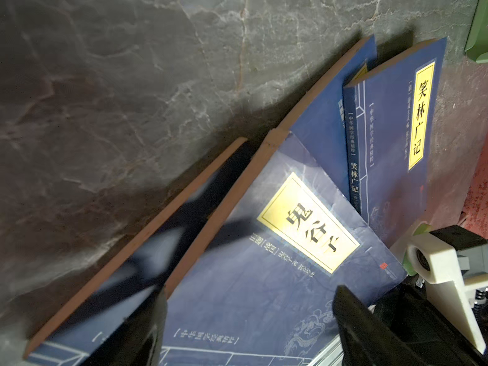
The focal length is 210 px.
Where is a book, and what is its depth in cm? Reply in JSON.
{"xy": [390, 98], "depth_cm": 16.4}
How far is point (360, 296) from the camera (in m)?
0.187
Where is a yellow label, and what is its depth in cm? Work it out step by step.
Pixel: (295, 214)
Endpoints: (295, 247), (326, 207)
Size in pixels = √((326 − 295)² + (247 − 207)²) = 51 px
Real size ≈ 3.0 cm
Distance from the camera = focal length × real size ÷ size in pixels = 210 × 3.0 ÷ 51 = 12.4 cm
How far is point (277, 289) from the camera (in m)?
0.137
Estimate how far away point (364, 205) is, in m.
0.182
